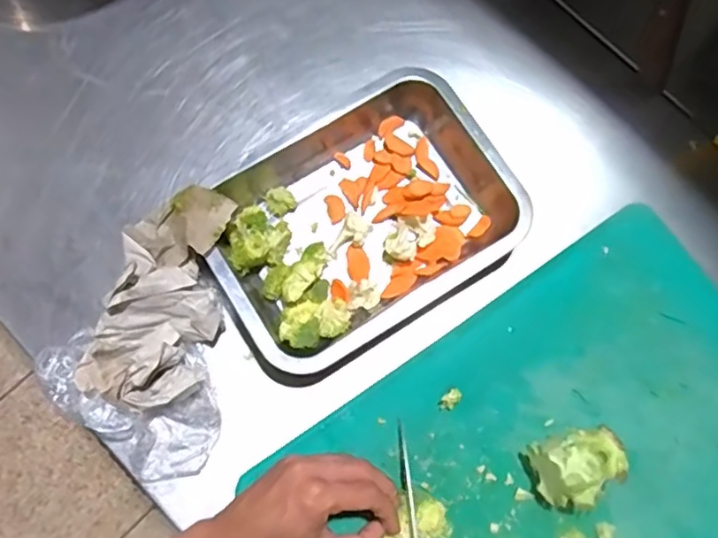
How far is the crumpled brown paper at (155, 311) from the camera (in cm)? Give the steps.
Opposite edges: (204, 187), (128, 407)
True size: about 19.7 cm
Apparent size = sqrt((204 - 128)^2 + (407 - 187)^2) = 233 px
Focal length: about 600 px
Distance from the camera = focal length * true size / apparent size = 600 * 19.7 / 233 = 50.7 cm
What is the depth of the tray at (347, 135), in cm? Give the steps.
Opposite edges: (227, 303), (489, 138)
True size: about 27.3 cm
Apparent size = sqrt((489 - 227)^2 + (303 - 138)^2) = 310 px
Distance from the camera = focal length * true size / apparent size = 600 * 27.3 / 310 = 52.8 cm
